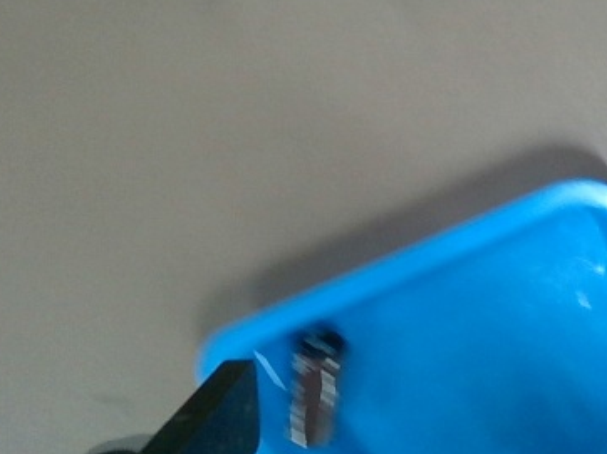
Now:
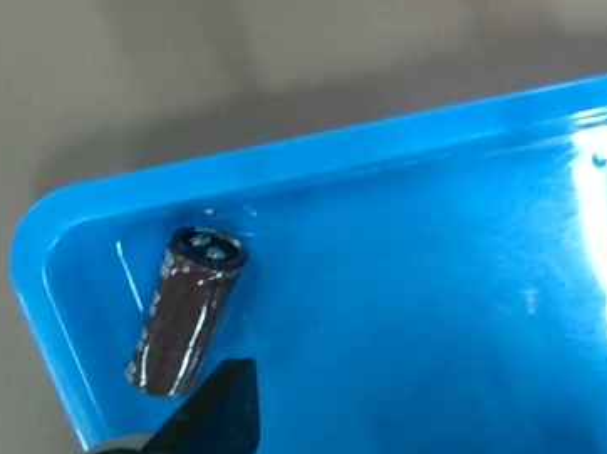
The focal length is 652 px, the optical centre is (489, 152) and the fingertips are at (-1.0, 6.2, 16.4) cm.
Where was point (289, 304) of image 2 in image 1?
[383, 369]
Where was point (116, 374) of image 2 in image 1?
[281, 438]
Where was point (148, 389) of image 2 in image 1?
[308, 445]
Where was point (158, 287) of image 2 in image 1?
[296, 379]
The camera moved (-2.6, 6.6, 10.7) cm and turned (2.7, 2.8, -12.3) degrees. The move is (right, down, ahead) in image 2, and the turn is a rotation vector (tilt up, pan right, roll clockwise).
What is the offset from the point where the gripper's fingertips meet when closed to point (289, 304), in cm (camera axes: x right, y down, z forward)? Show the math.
Same point in image 1: (383, 369)
Lens distortion: small
Without the rotation = (383, 369) rotated by (-2.7, -2.8, 12.3) degrees = (300, 374)
Parallax in y = 374 - 304 = 70 px
Pixels from centre = 374 - 152 = 222 px
Depth = (focal length × move down - pixels from centre × move ahead) / parallax = (652 × 6.6 - 222 × 10.7) / 70 = (4303.2 - 2375.4) / 70 = 1927.8 / 70 = 27.5 cm
Right of the camera = (x - centre x) × depth / focal length = (289 - 489) × 27.5 / 652 = -8.4 cm
Down from the camera = (y - centre y) × depth / focal length = (304 - 152) × 27.5 / 652 = 6.4 cm
Offset = (right, down, depth) - fingertips = (-8.4, 6.4, 27.5) - (-1.0, 6.2, 16.4) = (-7.4, 0.2, 11.1) cm
Between the fingers? no
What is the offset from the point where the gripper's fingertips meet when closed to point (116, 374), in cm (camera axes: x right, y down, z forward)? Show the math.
Same point in image 1: (281, 438)
Lens distortion: small
Without the rotation = (281, 438) rotated by (-2.7, -2.8, 12.3) degrees = (179, 424)
Parallax in x = 179 - 116 = 63 px
Pixels from centre = 179 - 489 = -310 px
Depth = (focal length × move right - pixels from centre × move ahead) / parallax = (652 × (-2.6) - (-310) × 10.7) / 63 = (-1695.2 - (-3317)) / 63 = 1621.8 / 63 = 25.7 cm
Right of the camera ≈ -14.9 cm
Down from the camera ≈ 8.8 cm
Offset = (right, down, depth) - fingertips = (-14.9, 8.8, 25.7) - (-1.0, 6.2, 16.4) = (-13.9, 2.6, 9.3) cm
Between the fingers? no
